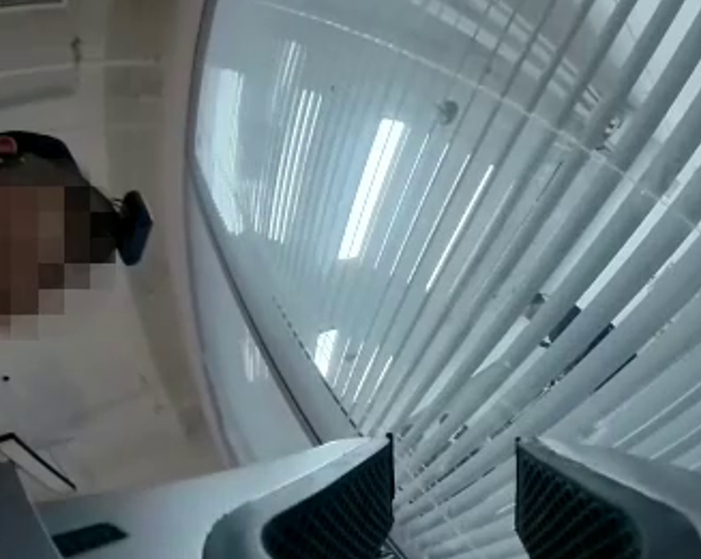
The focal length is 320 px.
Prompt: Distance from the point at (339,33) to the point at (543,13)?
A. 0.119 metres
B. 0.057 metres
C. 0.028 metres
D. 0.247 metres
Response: D. 0.247 metres

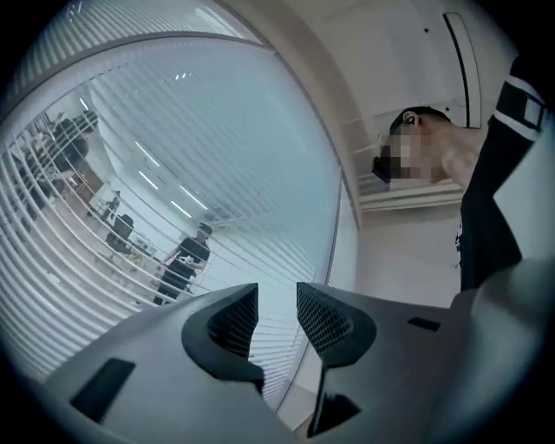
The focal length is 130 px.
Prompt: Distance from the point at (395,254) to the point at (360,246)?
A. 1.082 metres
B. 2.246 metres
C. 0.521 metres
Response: C. 0.521 metres

